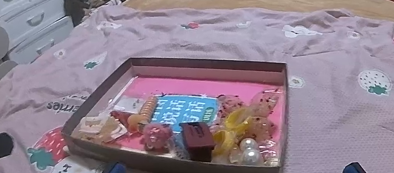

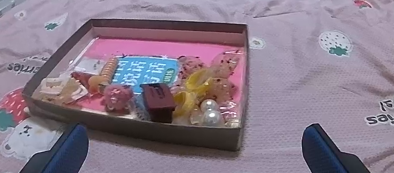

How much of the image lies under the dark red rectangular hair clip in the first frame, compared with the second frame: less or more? less
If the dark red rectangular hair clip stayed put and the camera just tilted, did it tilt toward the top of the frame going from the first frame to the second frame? no
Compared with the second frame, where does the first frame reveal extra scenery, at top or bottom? top
